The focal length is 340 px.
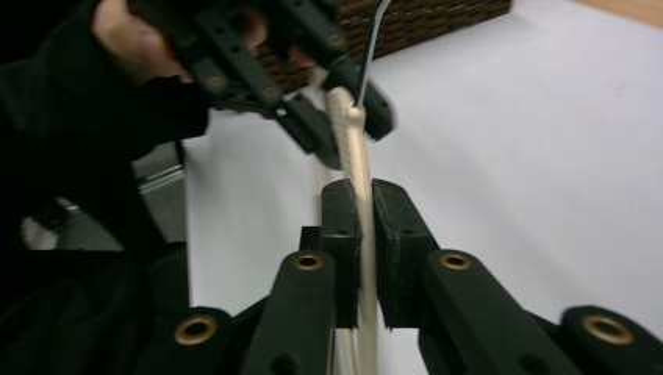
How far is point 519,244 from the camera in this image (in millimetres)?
223

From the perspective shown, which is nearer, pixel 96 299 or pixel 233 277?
pixel 233 277

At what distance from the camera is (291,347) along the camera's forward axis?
1.99 inches

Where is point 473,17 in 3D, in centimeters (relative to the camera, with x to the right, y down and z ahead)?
(17.4, -20.8, 41.4)

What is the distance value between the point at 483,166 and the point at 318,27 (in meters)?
0.180

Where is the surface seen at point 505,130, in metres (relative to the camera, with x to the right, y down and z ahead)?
(0.151, -0.049, 0.293)

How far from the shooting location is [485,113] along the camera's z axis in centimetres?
31.3

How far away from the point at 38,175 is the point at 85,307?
0.442 feet

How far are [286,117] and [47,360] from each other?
27.1 cm

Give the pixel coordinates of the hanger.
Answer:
(354, 147)

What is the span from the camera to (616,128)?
10.55 inches

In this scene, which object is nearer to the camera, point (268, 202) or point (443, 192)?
point (443, 192)

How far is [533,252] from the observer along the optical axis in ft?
0.712

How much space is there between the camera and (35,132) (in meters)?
0.273

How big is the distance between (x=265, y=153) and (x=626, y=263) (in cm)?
29.2

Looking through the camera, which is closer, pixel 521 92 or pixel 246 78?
pixel 246 78

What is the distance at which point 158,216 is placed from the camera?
130.4 centimetres

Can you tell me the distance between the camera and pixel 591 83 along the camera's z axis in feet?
1.010
